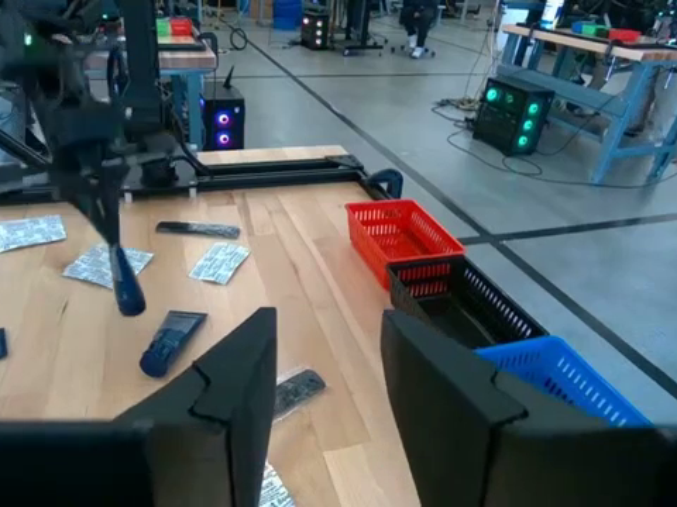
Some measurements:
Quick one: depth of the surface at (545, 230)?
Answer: The camera is 2.574 m from the surface at (545, 230).
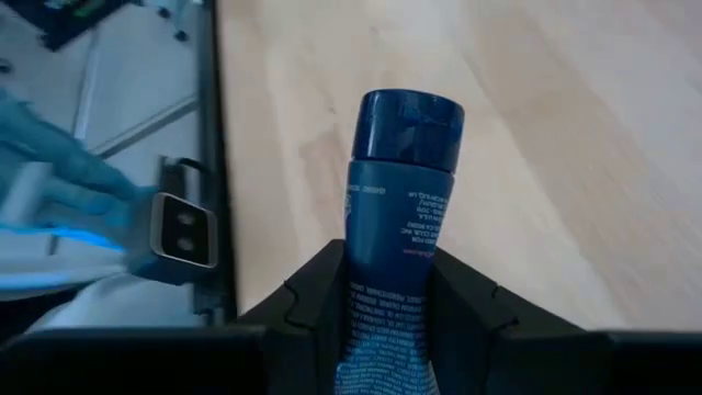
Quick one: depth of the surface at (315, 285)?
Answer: The camera is 0.074 m from the surface at (315, 285).
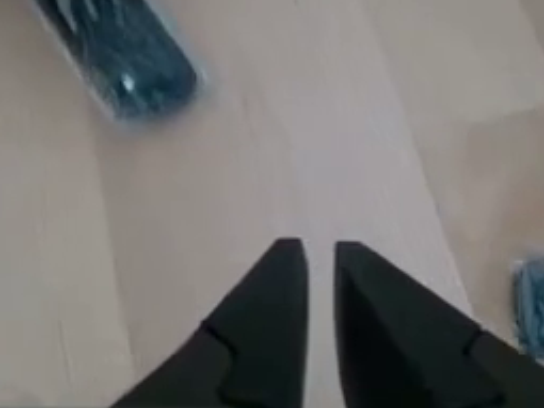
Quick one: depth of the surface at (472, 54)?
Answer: The camera is 0.211 m from the surface at (472, 54).
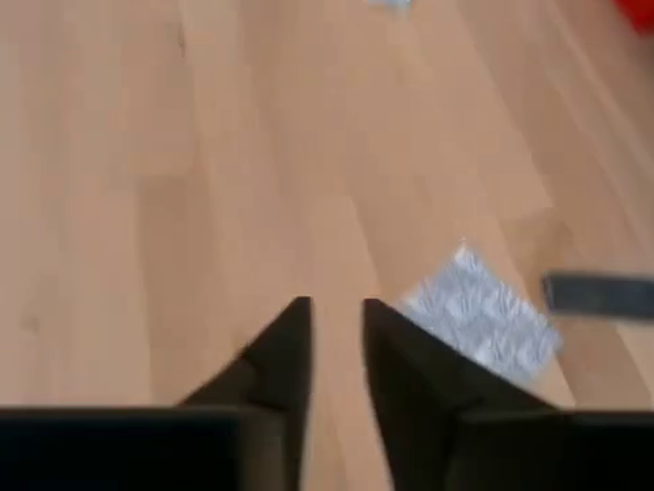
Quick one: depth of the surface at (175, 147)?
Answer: The camera is 0.301 m from the surface at (175, 147).
